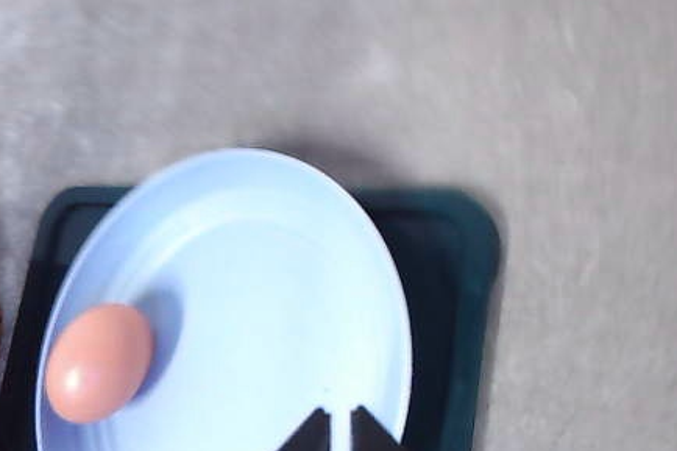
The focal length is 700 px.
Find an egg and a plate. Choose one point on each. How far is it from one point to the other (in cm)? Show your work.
Egg: pixel (100, 355), depth ≈ 31.9 cm
Plate: pixel (259, 275), depth ≈ 32.8 cm
Gap in the image plane ≈ 7.9 cm
Depth gap = 32.8 - 31.9 = 0.9 cm
Distance = √(gap in the image plane² + depth gap²) = √(7.9² + 0.9²) = 8.0 cm
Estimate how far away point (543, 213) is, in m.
0.28
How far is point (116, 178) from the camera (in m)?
0.40
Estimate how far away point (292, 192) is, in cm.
31.4
